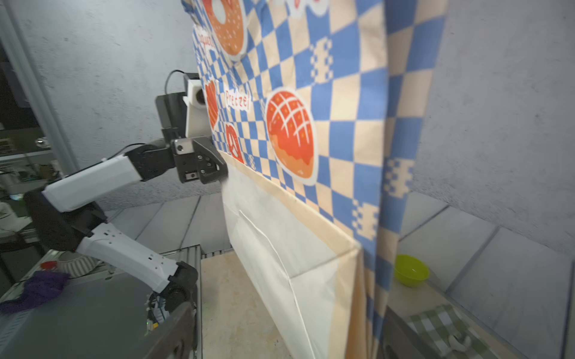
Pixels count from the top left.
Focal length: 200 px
How far back from the lens is the spot at (431, 263)? The distance from the camera to the spot at (431, 263) is 0.640 m.
Give me the depth of the spot at (339, 158). The distance from the camera to the spot at (339, 158) comes out to 0.068 m.
What distance is the spot at (512, 21) from the camera at? From the lens, the spot at (512, 21) is about 0.432 m away.
Depth reading at the spot at (506, 308)? Seen from the camera, the spot at (506, 308) lies at a depth of 0.477 m.
The spot at (431, 263) from the spot at (339, 158), distance? distance from the spot at (431, 263) to the spot at (339, 158) is roughly 0.762 m
